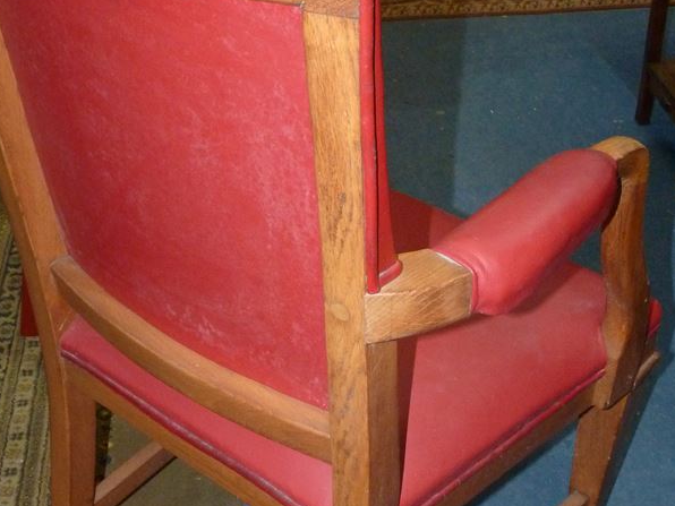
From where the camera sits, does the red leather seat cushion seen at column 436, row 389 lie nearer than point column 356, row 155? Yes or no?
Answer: No
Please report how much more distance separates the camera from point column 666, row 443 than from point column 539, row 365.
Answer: 0.76 meters
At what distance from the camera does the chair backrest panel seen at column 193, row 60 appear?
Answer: 1.25 meters
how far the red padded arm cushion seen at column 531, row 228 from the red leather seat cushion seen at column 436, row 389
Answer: 0.34 meters
